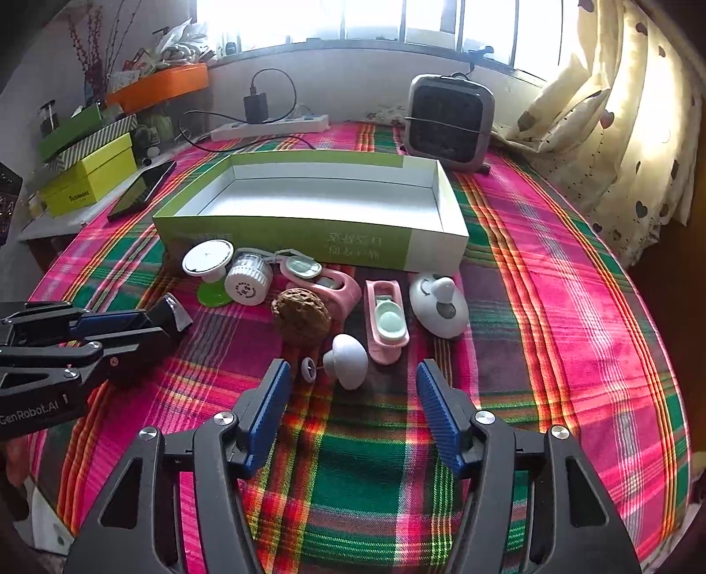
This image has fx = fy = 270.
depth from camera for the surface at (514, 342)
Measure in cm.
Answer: 14.4 centimetres
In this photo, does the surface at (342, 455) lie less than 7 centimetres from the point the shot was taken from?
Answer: No
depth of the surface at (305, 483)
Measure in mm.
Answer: 95 millimetres
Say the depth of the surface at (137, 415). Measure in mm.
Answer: 105 millimetres
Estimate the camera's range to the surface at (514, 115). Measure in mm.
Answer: 468 millimetres
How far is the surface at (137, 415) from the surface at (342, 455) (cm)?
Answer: 11.5 centimetres
